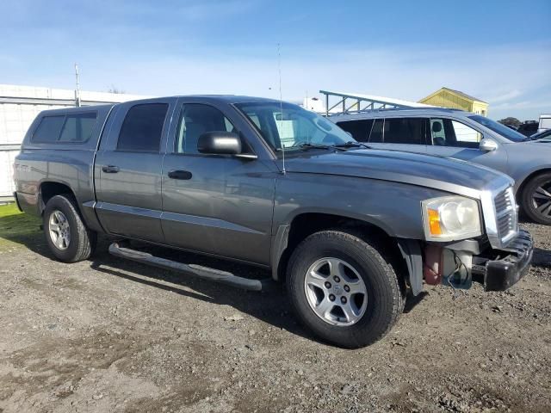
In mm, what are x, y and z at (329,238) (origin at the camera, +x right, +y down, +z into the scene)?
(389, 233, 3443)

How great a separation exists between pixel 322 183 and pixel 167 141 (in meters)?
1.78

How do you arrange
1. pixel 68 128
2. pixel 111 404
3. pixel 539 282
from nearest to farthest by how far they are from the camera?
1. pixel 111 404
2. pixel 539 282
3. pixel 68 128

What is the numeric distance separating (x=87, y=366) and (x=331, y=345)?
175 centimetres

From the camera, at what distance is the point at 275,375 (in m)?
3.15

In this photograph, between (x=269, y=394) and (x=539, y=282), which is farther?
(x=539, y=282)

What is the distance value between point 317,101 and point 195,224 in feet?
42.3

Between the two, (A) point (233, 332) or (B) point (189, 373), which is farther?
(A) point (233, 332)

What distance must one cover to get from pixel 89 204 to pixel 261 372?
304 cm

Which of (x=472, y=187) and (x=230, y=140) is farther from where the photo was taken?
(x=230, y=140)

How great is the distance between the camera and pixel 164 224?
449cm

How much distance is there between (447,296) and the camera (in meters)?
4.41

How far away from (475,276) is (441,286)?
55.5 inches

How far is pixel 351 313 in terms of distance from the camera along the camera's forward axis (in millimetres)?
3457

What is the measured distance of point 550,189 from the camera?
736cm

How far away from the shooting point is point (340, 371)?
3180mm

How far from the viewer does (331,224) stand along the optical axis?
3.70 m

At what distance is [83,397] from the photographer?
294 cm

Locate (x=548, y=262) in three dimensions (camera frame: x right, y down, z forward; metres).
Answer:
(3.01, 0.62, 5.25)

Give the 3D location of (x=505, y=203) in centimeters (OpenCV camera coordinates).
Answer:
(173, -2, 358)

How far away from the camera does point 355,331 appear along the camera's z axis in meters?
3.40

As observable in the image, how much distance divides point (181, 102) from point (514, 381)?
3.58m

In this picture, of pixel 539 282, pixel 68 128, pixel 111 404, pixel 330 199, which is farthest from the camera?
pixel 68 128
